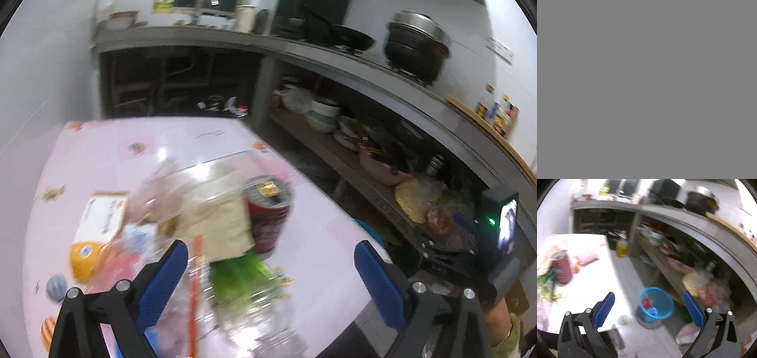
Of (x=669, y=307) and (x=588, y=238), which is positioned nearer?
(x=588, y=238)

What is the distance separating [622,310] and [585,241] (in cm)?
43.6

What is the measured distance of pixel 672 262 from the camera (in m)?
0.611

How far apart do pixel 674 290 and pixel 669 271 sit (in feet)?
0.901

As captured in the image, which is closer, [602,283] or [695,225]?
[602,283]

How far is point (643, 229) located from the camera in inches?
37.96

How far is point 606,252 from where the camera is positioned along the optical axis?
345 mm

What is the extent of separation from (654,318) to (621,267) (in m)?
0.785

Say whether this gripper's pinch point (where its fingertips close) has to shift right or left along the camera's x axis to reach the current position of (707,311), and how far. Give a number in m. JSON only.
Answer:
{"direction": "right", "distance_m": 0.055}

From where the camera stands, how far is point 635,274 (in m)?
1.026

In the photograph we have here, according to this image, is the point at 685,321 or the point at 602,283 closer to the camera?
the point at 602,283

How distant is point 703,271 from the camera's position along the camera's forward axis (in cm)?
48.1

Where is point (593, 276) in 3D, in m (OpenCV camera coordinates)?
(-0.172, 0.022, 0.220)

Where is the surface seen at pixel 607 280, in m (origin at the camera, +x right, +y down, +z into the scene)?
(-0.126, 0.033, 0.231)

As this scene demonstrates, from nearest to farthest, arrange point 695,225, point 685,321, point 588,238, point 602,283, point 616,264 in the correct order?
point 602,283 < point 695,225 < point 588,238 < point 685,321 < point 616,264

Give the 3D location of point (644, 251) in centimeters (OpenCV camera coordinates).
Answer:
(-7.3, -27.7, 133.0)

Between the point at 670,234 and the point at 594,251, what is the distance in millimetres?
1106

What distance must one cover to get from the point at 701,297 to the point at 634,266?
912 millimetres

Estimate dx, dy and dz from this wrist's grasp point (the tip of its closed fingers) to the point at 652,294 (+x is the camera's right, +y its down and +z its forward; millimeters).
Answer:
(27, 162, 526)

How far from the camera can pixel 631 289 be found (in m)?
0.826

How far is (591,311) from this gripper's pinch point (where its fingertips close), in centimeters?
9.0

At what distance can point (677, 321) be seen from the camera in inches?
25.85

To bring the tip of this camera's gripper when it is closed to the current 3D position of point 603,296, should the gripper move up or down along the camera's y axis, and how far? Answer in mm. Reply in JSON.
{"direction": "down", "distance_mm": 33}

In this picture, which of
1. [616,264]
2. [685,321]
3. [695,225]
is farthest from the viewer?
[616,264]

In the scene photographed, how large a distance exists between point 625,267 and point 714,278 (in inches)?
38.18

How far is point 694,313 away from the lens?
7.0 cm

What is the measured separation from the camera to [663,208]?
1.467 feet
